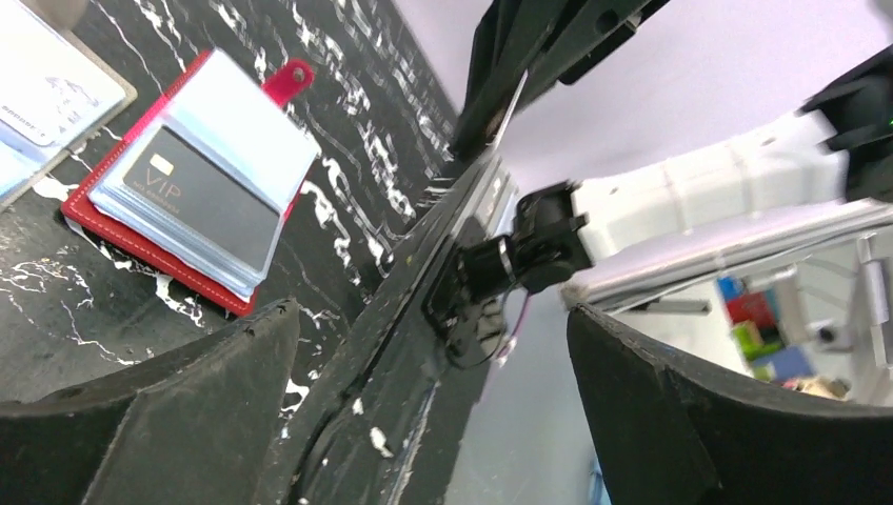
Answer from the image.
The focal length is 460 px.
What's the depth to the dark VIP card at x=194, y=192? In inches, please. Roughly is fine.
10
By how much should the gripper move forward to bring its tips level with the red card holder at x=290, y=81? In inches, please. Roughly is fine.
9
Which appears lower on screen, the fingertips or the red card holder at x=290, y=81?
the fingertips
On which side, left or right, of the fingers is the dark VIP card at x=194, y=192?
left
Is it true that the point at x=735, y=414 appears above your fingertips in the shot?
no
